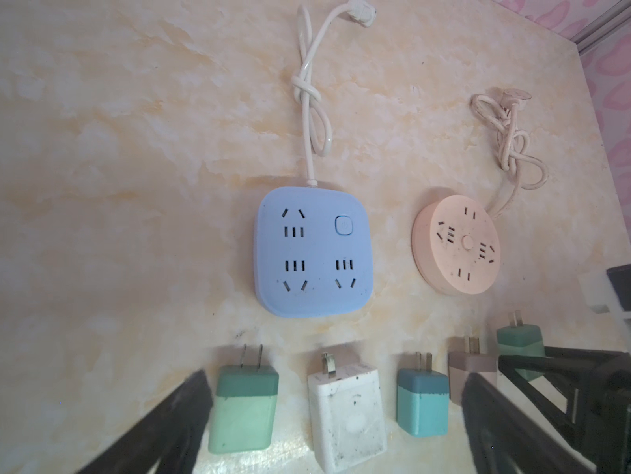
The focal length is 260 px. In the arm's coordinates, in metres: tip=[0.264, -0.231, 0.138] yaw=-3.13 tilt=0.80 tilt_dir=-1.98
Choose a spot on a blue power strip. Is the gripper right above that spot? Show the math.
Blue power strip: at (312, 253)
Spot straight below the gripper: (265, 345)
Error right in the picture ≈ 0.028 m
Error up in the picture ≈ 0.067 m
Picture right, in the arm's axes = (cos(yaw), sin(yaw)) = (cos(-3.13), sin(-3.13)) = (-1.000, -0.012)
Picture up, in the arm's axes = (-sin(yaw), cos(yaw)) = (0.012, -1.000)
Move = error right × picture right + error up × picture up = 0.028 × (-1.000, -0.012) + 0.067 × (0.012, -1.000) = (-0.027, -0.067) m
Target = tip + move = (0.264, -0.231) + (-0.027, -0.067) = (0.237, -0.298) m
Distance to move = √((-0.027)² + (-0.067)²) = 0.072 m
Lined up (within 0.02 m)? 0.072 ≥ 0.02, so no
